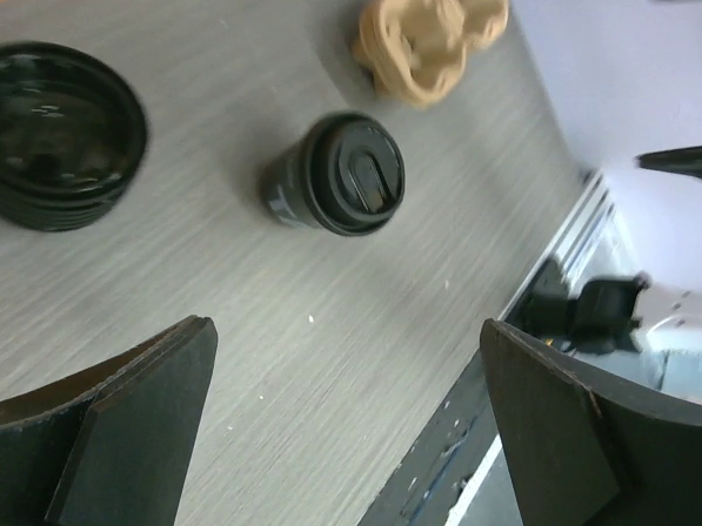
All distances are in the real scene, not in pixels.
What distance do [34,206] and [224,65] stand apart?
198 millimetres

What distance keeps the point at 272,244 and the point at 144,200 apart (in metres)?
0.11

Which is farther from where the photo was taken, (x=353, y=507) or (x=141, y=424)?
(x=353, y=507)

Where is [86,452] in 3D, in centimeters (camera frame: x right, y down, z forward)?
(-4.5, 3.2, 7.8)

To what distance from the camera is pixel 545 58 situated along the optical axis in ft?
2.27

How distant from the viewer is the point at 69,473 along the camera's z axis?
7.3 cm

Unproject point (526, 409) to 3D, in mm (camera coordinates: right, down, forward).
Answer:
(42, 35, 110)

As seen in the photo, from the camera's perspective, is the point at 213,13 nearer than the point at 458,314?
Yes

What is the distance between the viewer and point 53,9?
1.019ft

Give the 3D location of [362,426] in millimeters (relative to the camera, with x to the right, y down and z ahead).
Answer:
(12, 162, 452)

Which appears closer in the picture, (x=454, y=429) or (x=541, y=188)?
(x=454, y=429)

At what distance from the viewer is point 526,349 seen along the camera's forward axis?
0.366ft

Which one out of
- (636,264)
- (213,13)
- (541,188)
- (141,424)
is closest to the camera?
(141,424)

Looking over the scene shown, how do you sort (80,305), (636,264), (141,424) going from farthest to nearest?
1. (636,264)
2. (80,305)
3. (141,424)

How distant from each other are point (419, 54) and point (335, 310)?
0.915 feet

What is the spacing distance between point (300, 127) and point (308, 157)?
0.13m

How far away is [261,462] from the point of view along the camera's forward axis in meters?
0.39

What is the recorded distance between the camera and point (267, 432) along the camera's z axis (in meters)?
0.39

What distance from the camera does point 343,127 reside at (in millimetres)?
311

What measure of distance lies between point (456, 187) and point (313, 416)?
310mm

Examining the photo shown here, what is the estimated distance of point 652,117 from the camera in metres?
0.66

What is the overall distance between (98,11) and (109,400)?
343mm

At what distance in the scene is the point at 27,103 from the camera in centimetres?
24.2
